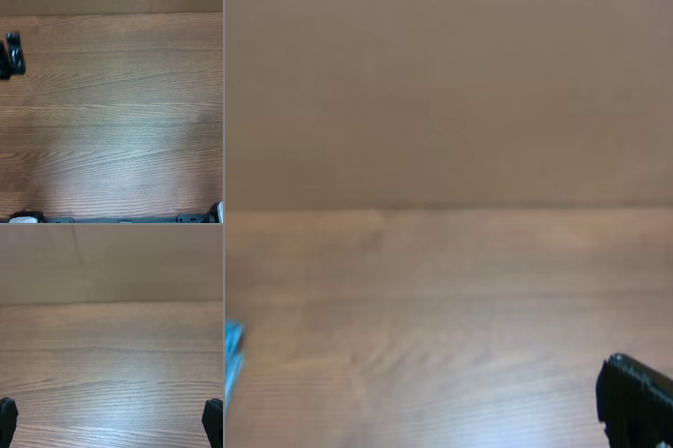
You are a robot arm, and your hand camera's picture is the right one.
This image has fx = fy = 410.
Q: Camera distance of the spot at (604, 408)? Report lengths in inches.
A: 3.8 in
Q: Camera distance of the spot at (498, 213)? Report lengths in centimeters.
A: 70.4 cm
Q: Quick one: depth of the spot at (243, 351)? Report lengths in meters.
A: 0.529 m
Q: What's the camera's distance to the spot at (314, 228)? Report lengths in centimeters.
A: 65.9 cm
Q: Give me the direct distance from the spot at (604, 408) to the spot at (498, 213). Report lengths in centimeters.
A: 61.4 cm
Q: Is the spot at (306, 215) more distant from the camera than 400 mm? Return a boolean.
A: true
